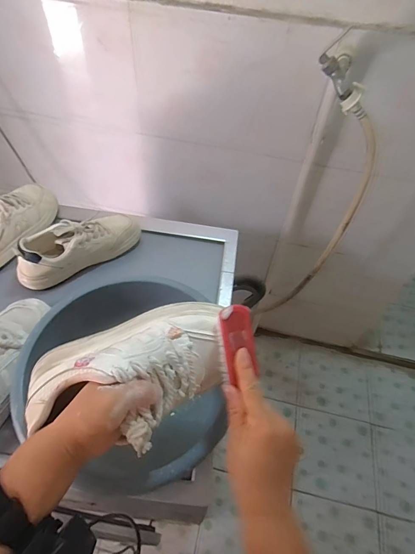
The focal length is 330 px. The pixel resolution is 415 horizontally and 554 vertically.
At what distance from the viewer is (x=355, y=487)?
4.126 ft

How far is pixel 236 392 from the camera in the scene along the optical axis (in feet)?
1.132

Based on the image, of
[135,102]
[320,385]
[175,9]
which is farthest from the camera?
[320,385]

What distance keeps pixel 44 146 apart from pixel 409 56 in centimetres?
98.8

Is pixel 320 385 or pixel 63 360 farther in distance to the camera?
pixel 320 385

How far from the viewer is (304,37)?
2.305 feet

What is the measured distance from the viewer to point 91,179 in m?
1.116

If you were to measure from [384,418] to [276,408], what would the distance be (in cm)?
49.2

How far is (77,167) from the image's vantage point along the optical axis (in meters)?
1.088

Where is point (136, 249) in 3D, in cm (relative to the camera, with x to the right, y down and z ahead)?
(-15.5, -6.0, 73.3)

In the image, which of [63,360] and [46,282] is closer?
[63,360]

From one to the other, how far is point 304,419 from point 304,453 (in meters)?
0.127

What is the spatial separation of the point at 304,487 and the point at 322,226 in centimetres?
97.3

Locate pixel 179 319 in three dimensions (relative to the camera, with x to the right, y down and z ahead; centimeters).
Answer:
(-3.2, 4.8, 37.9)

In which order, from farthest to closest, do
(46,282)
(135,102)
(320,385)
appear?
(320,385)
(135,102)
(46,282)

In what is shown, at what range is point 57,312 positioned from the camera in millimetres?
491

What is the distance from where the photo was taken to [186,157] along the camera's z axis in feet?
3.370

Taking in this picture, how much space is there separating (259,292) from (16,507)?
77.0cm

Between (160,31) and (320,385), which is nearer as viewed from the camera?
(160,31)

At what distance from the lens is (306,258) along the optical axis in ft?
3.896

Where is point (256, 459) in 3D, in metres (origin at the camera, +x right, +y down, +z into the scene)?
(0.046, 0.172, 0.313)

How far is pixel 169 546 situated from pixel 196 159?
1254mm

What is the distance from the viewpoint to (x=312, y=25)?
68.3cm
